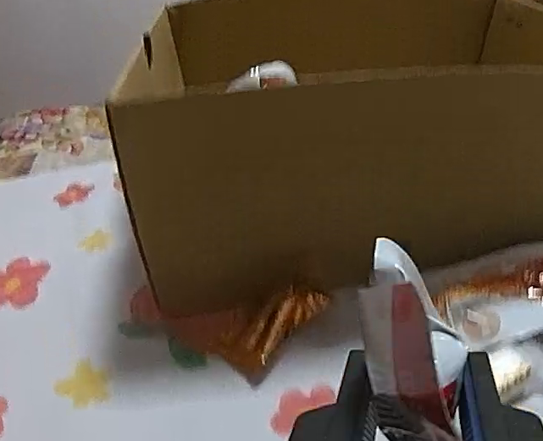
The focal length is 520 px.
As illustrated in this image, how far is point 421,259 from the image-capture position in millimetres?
282

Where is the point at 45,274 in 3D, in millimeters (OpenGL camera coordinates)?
(-155, -34, -326)

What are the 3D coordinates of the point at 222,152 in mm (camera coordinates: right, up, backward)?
(-22, 30, -230)

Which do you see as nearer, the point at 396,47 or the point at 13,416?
the point at 13,416

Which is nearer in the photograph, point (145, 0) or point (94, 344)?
point (94, 344)

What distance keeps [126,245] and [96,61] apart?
6.263 feet

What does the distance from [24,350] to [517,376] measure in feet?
0.855

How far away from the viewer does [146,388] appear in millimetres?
242

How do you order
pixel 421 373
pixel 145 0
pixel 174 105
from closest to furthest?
pixel 421 373 < pixel 174 105 < pixel 145 0

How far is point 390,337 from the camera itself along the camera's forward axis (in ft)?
0.300

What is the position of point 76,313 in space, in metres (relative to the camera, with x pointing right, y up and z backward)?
(-0.119, -0.053, -0.292)

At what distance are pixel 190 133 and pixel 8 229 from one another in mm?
238

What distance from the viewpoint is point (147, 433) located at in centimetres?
21.9

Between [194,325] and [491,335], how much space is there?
0.505ft

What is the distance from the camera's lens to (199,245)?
0.258m

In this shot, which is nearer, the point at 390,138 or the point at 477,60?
the point at 390,138

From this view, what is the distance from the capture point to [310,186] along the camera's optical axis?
24.5 cm

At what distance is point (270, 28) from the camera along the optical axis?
0.426 meters

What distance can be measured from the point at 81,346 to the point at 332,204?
0.157 m

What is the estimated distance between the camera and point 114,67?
204.1 centimetres

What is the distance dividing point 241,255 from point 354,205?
0.204 feet

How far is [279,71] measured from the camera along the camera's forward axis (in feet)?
1.182

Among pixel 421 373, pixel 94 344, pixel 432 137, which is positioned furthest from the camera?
pixel 94 344
